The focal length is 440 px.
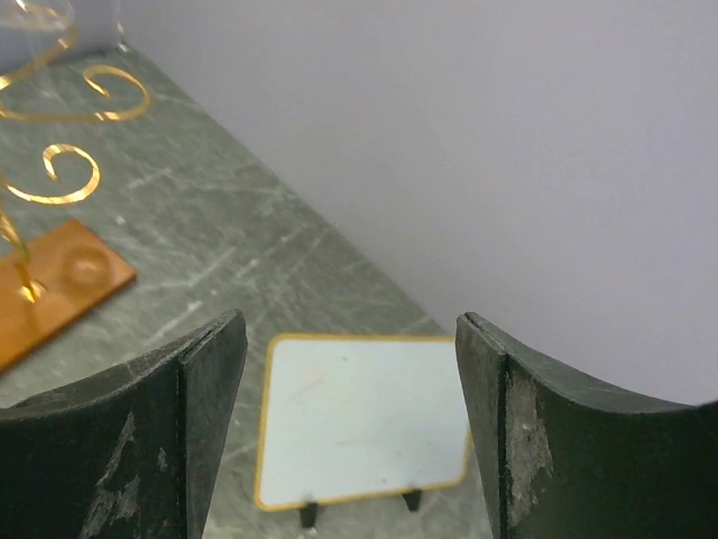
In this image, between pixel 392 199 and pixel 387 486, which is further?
pixel 392 199

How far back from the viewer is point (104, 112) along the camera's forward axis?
0.748 metres

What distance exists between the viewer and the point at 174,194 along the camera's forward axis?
0.718 metres

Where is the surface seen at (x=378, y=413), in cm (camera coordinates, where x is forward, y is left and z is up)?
(56.5, -1.4, -18.9)

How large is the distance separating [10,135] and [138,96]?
214mm

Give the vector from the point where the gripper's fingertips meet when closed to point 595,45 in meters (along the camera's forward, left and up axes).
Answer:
(0.281, -0.228, 0.234)

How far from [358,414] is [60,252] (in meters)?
0.450

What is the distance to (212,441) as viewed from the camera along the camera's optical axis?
0.378ft

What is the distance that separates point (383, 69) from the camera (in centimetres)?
57.9

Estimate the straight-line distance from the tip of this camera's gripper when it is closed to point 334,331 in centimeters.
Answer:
55.8

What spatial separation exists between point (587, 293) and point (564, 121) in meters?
0.230

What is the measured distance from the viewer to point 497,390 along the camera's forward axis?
107mm

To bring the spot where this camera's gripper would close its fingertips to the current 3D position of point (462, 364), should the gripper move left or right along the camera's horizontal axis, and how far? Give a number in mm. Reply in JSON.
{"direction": "right", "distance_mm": 34}

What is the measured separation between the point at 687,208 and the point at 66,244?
754 mm

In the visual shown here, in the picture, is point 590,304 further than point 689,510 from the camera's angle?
Yes

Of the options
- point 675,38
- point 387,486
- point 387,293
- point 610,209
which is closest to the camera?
point 675,38

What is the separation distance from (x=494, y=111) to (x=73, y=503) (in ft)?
1.792

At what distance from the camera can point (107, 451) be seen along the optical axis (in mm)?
67

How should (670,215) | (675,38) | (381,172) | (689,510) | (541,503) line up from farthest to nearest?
(381,172) → (670,215) → (675,38) → (541,503) → (689,510)

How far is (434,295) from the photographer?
756 mm

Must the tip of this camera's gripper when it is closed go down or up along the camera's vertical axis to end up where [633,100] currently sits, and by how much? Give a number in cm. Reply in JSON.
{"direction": "up", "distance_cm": 18.2}

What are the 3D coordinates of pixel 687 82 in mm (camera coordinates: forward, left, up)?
(404, -296, 170)

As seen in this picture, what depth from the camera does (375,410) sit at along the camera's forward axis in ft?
1.843

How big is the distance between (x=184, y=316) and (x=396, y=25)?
477 millimetres

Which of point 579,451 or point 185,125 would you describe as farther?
point 185,125

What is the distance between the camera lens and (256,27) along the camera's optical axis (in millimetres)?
660

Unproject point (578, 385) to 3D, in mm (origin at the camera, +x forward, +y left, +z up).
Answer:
(83, -40, -23)
